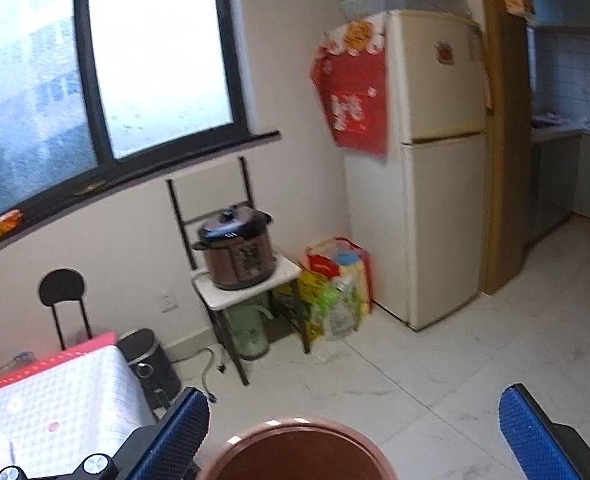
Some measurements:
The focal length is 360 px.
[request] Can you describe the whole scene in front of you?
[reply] I'm looking at a room with a pale tiled floor and a dark-framed window on the left. An electric cooker sits on a chair against the wall, with some bags on the floor between it and a two-door fridge. A table with a light patterned cloth is at the lower left, and a kitchen area can be seen through an opening on the right.
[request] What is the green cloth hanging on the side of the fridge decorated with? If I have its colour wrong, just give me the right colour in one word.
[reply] Red
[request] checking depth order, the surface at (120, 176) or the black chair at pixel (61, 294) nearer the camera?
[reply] The black chair at pixel (61, 294).
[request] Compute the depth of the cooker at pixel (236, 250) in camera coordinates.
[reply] 1.28 m.
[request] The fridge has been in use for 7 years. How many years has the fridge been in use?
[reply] The fridge has been in use for 7 years.
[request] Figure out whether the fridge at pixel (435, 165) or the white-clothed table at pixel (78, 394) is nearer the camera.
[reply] The white-clothed table.
